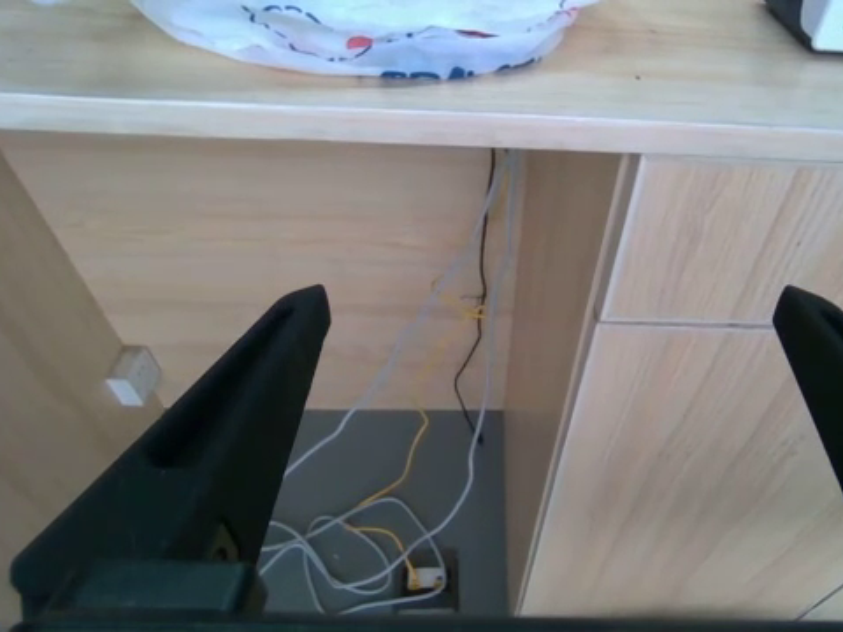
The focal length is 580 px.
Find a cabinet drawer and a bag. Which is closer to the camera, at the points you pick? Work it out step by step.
Cabinet drawer: at (743, 229), depth ~ 34.5 cm
Bag: at (376, 37), depth ~ 28.9 cm
Compare the depths: 28.9 < 34.5
Answer: bag
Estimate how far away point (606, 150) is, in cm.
30.6
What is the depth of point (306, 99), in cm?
28.6
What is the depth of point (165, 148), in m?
0.81
